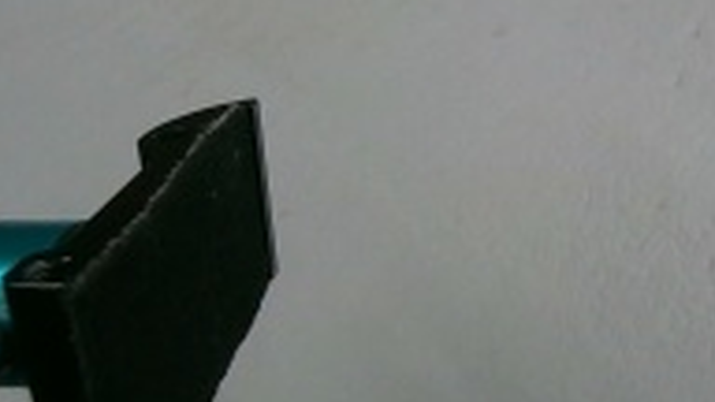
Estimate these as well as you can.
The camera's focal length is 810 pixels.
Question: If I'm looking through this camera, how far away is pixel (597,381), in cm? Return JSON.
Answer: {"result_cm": 16.3}

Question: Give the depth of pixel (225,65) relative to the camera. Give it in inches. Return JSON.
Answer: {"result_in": 9.8}

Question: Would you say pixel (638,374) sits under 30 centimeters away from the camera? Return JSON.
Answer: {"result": true}

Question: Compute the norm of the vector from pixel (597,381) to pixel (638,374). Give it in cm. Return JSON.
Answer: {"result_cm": 0.8}

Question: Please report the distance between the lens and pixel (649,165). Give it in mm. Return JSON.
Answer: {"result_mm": 188}

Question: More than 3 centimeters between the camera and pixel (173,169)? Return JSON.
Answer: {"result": true}

